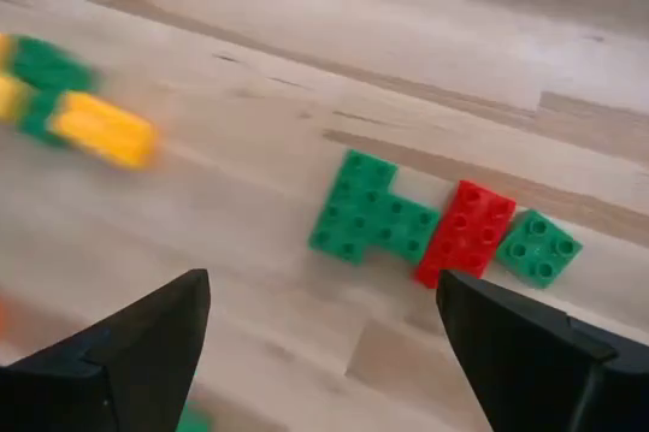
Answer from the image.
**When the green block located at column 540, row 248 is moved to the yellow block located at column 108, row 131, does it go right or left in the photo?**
left

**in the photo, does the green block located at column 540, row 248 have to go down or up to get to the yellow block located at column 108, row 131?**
up

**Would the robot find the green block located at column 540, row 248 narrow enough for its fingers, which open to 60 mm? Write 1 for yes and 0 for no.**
1

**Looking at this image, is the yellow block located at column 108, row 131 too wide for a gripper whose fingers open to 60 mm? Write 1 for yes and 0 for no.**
0

